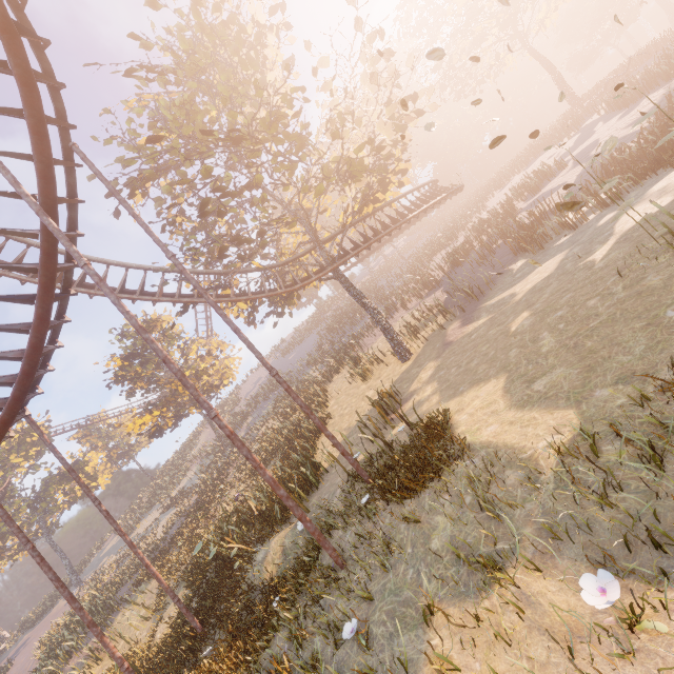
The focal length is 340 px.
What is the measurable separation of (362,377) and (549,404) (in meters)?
15.0

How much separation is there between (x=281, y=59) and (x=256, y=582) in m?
24.9

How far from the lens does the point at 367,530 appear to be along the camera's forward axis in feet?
20.0

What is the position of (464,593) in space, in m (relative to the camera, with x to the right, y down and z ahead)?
(1.58, 3.17, 4.16)

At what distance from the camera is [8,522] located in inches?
352

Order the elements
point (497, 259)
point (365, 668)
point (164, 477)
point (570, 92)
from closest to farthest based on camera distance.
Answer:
point (365, 668) < point (497, 259) < point (570, 92) < point (164, 477)

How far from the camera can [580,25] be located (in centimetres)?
4881

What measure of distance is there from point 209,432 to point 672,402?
57.8m

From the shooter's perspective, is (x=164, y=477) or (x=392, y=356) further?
(x=164, y=477)

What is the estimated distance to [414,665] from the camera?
12.8 ft

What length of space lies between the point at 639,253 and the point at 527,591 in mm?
7200

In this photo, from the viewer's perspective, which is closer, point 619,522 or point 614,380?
point 619,522

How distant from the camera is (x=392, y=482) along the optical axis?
6852 millimetres

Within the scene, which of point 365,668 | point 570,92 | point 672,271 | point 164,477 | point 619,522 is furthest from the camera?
point 164,477

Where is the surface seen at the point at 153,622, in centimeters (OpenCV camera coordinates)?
(-948, 1475, 1739)

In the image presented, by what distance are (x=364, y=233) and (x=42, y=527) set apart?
4898 centimetres

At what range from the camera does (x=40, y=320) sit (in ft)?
29.6

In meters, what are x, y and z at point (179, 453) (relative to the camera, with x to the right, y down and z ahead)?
(-26.07, 19.27, 55.81)

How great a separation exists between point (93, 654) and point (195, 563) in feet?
32.3

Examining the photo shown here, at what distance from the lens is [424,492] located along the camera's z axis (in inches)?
248

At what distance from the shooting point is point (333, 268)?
18.3 meters

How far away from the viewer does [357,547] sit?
252 inches

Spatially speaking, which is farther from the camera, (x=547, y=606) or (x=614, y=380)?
(x=614, y=380)
